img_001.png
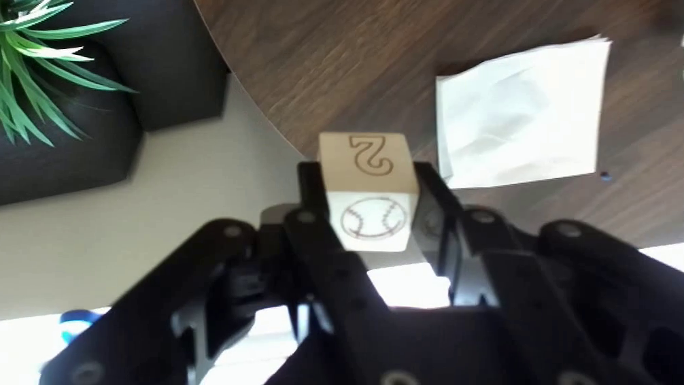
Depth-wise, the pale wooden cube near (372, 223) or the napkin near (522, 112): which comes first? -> pale wooden cube
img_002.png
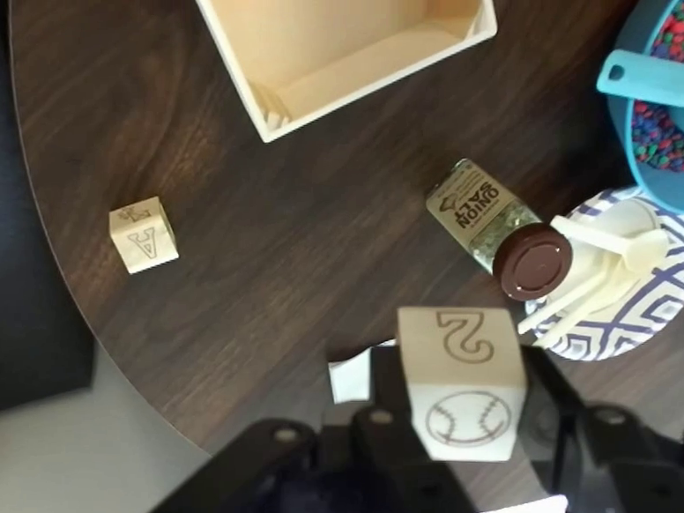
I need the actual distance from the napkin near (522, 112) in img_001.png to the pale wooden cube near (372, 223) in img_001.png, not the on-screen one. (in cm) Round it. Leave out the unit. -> 28
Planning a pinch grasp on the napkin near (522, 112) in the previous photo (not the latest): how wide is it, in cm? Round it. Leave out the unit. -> 13
